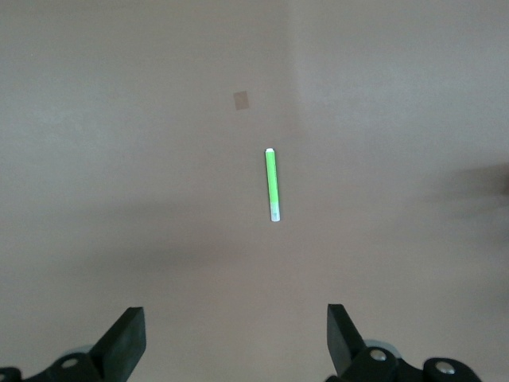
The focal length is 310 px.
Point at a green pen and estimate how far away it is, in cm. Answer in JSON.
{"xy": [269, 153], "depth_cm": 55.1}
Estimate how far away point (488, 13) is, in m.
0.52
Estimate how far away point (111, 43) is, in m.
0.53
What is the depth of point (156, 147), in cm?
55.5
